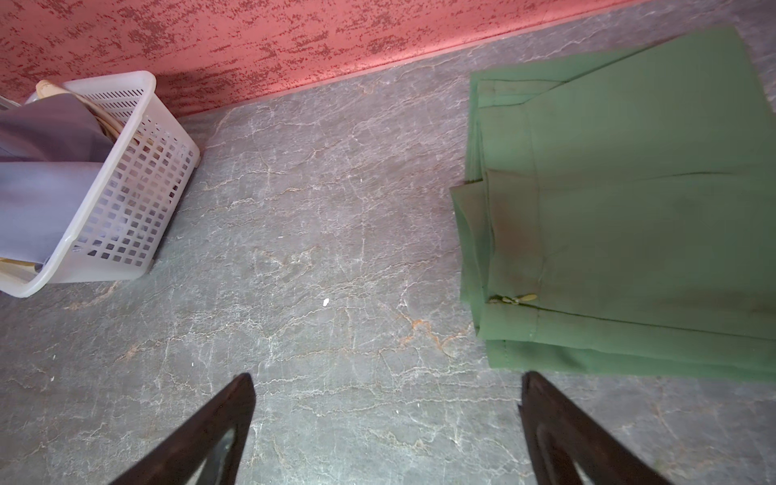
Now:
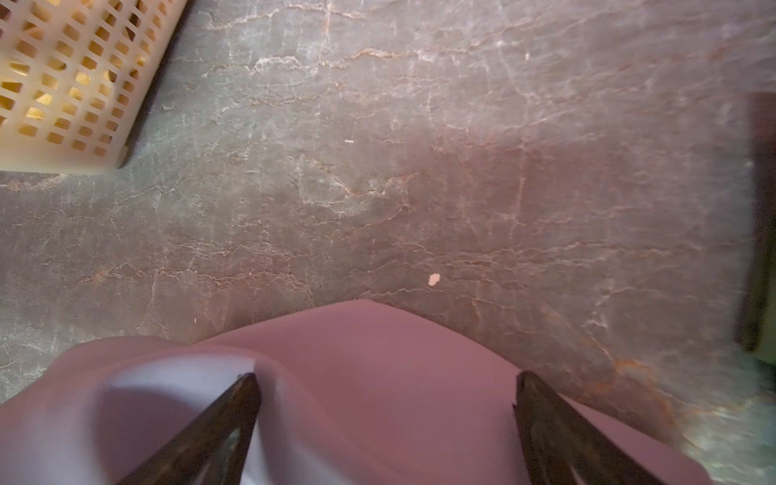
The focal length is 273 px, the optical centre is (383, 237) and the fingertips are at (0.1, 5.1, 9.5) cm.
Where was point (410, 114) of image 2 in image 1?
[310, 217]
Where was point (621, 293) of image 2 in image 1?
[411, 286]
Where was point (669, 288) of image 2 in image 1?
[431, 278]
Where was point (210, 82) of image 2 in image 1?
[205, 218]
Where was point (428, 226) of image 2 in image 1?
[321, 273]
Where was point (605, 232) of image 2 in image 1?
[401, 257]
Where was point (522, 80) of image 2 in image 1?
[360, 192]
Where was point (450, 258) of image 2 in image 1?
[333, 288]
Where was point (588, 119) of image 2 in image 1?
[389, 205]
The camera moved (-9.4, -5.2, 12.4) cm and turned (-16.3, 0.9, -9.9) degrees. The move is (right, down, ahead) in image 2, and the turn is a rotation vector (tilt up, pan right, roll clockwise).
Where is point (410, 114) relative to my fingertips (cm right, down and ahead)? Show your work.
Match in image 1: (310, 217)
Lens distortion: small
Corrected for the turn = (310, 217) rotated by (16.3, -0.9, 9.9) degrees = (312, 121)
Parallax in x = 312 − 410 = -98 px
Pixels from centre = 312 − 383 = -71 px
Depth = (focal length × move right − pixels from centre × move ahead) / parallax = (273 × (-9.4) − (-71) × 12.4) / (-98) = (-2566.2 − (-880.4)) / (-98) = -1685.8 / (-98) = 17.2 cm
Right of the camera ≈ 1.7 cm
Down from the camera ≈ -7.2 cm
Offset = (right, down, depth) − fingertips = (1.7, -7.2, 17.2) − (0.1, 5.1, 9.5) = (1.6, -12.3, 7.7) cm
Would the fingertips close on that exact spot? no
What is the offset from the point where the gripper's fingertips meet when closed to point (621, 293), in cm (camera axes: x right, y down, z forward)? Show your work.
Match in image 1: (411, 286)
Lens distortion: small
Corrected for the turn = (411, 286) rotated by (16.3, -0.9, 9.9) degrees = (404, 212)
Parallax in x = 404 − 621 = -217 px
Pixels from centre = 404 − 383 = 21 px
Depth = (focal length × move right − pixels from centre × move ahead) / parallax = (273 × (-9.4) − 21 × 12.4) / (-217) = (-2566.2 − 260.4) / (-217) = -2826.6 / (-217) = 13.0 cm
Right of the camera ≈ 11.4 cm
Down from the camera ≈ 2.5 cm
Offset = (right, down, depth) − fingertips = (11.4, 2.5, 13.0) − (0.1, 5.1, 9.5) = (11.3, -2.6, 3.5) cm
Would the fingertips close on that exact spot? no
